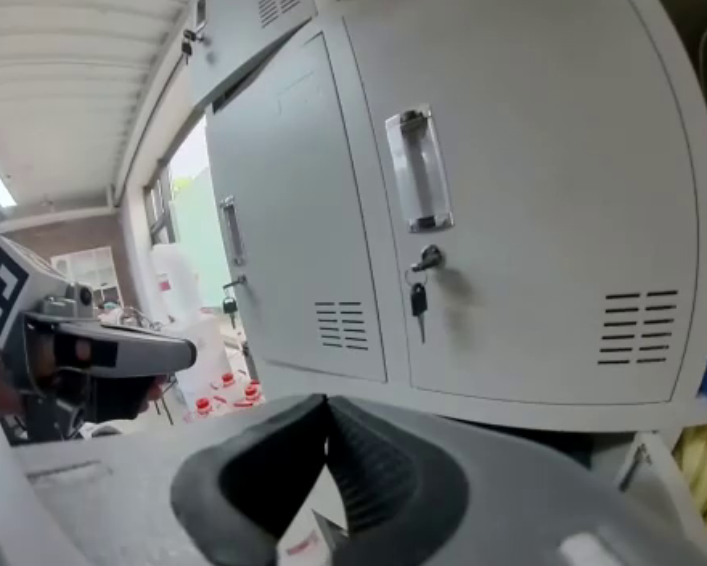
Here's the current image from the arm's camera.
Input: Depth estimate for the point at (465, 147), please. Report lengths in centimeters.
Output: Around 17.9 centimeters
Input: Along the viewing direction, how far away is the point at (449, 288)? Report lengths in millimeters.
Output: Around 217 millimeters
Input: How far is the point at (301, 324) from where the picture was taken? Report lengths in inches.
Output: Around 12.8 inches
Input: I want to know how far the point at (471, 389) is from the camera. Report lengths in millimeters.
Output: Around 225 millimeters
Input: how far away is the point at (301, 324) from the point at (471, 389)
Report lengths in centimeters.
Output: Around 22.2 centimeters
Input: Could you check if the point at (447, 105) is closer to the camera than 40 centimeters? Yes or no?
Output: Yes
